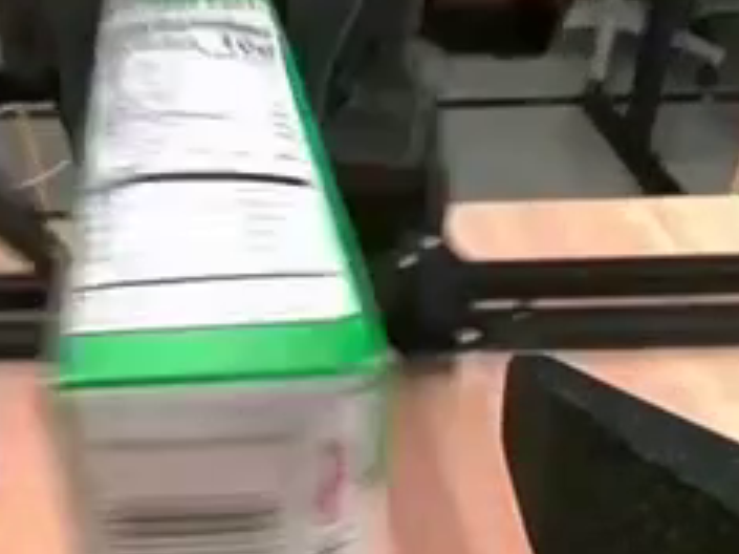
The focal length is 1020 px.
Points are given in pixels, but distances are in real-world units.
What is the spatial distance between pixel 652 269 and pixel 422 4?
0.493 metres

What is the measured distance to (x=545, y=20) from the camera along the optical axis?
26.0cm

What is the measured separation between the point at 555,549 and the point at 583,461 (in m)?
0.011

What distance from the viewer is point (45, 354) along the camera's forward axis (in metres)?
0.608

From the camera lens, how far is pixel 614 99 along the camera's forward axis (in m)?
3.125

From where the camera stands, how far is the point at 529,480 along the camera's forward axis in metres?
0.104

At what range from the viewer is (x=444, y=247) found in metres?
0.707

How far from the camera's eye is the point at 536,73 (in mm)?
3414

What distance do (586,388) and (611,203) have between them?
74.2 cm

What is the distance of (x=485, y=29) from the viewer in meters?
0.266

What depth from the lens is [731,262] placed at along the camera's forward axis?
734 mm

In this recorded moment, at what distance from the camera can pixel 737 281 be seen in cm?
72.0

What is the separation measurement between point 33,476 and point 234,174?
0.446m

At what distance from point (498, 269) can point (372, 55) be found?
454 mm

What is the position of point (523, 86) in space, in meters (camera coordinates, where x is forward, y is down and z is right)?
(3.344, -0.604, 0.467)

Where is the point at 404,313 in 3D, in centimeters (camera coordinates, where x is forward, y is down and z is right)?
(63.0, 2.1, 1.8)

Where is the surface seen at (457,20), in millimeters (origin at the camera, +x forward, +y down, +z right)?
(265, -65, 21)
